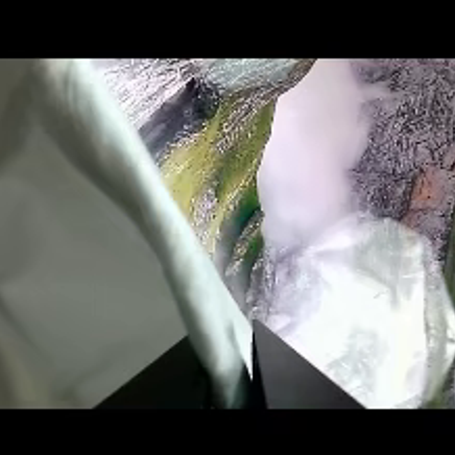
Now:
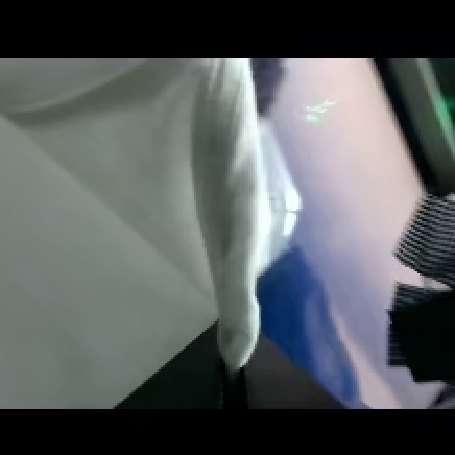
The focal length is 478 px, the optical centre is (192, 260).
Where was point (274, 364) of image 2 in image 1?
on the gripper
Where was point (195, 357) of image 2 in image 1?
on the gripper
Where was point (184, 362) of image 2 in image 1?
on the gripper
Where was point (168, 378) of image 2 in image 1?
on the gripper
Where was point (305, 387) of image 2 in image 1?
on the gripper
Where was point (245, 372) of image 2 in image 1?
on the gripper
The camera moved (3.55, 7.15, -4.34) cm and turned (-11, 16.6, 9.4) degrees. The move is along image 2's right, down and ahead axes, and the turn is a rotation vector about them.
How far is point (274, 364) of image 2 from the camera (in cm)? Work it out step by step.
In image 1: it moves with the camera, so can't triangulate
Depth ≈ 12.6 cm
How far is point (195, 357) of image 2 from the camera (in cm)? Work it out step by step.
In image 1: it moves with the camera, so can't triangulate
Depth ≈ 12.8 cm
